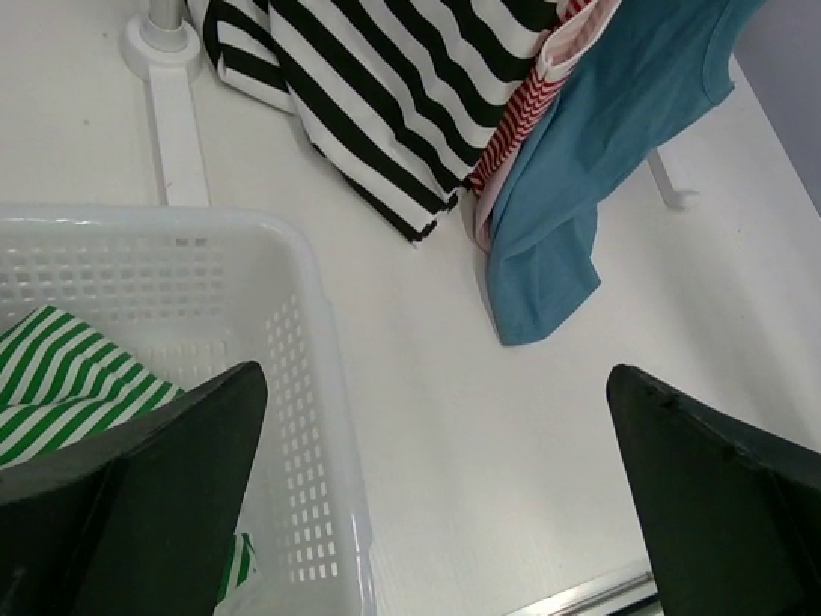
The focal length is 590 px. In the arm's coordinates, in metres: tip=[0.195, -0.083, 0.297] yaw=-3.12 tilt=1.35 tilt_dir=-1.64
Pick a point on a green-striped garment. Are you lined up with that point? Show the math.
Green-striped garment: pixel (48, 384)
Spot straight below the gripper: (290, 498)
Error right in the image ≈ -0.136 m
Error up in the image ≈ 0.047 m
Image right, in the arm's axes = (cos(yaw), sin(yaw)) = (cos(-3.12), sin(-3.12)) = (-1.000, -0.022)
Image up, in the arm's axes = (-sin(yaw), cos(yaw)) = (0.022, -1.000)
Move = error right × image right + error up × image up = -0.136 × (-1.000, -0.022) + 0.047 × (0.022, -1.000) = (0.137, -0.044) m
Target = tip + move = (0.195, -0.083) + (0.137, -0.044) = (0.332, -0.127) m
Length of the move = √(0.137² + (-0.044)²) = 0.144 m
Lined up (within 0.02 m)? 0.144 ≥ 0.02, so no
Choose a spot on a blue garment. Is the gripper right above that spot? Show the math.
Blue garment: pixel (651, 76)
Spot straight below the gripper: (290, 498)
Error right in the image ≈ 0.227 m
Error up in the image ≈ 0.324 m
Image right, in the arm's axes = (cos(yaw), sin(yaw)) = (cos(-3.12), sin(-3.12)) = (-1.000, -0.022)
Image up, in the arm's axes = (-sin(yaw), cos(yaw)) = (0.022, -1.000)
Move = error right × image right + error up × image up = 0.227 × (-1.000, -0.022) + 0.324 × (0.022, -1.000) = (-0.220, -0.329) m
Target = tip + move = (0.195, -0.083) + (-0.220, -0.329) = (-0.025, -0.412) m
Length of the move = √((-0.220)² + (-0.329)²) = 0.396 m
Lined up (within 0.02 m)? 0.396 ≥ 0.02, so no
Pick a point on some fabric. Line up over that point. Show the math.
Fabric: pixel (396, 41)
Spot straight below the gripper: (290, 498)
Error right in the image ≈ 0.030 m
Error up in the image ≈ 0.335 m
Image right, in the arm's axes = (cos(yaw), sin(yaw)) = (cos(-3.12), sin(-3.12)) = (-1.000, -0.022)
Image up, in the arm's axes = (-sin(yaw), cos(yaw)) = (0.022, -1.000)
Move = error right × image right + error up × image up = 0.030 × (-1.000, -0.022) + 0.335 × (0.022, -1.000) = (-0.023, -0.336) m
Target = tip + move = (0.195, -0.083) + (-0.023, -0.336) = (0.172, -0.419) m
Length of the move = √((-0.023)² + (-0.336)²) = 0.337 m
Lined up before the move (within 0.02 m)? 0.337 ≥ 0.02, so no
